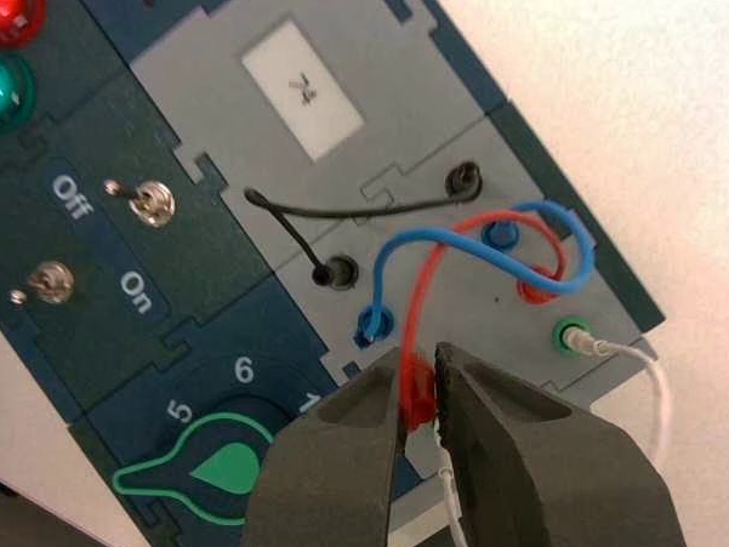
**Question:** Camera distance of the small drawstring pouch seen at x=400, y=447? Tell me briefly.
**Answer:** I'd need a view that shows the small drawstring pouch, and this one doesn't.

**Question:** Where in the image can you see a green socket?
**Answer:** x=570, y=336

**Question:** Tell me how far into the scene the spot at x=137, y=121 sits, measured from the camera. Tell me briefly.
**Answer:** From the lens, the spot at x=137, y=121 is about 205 mm away.

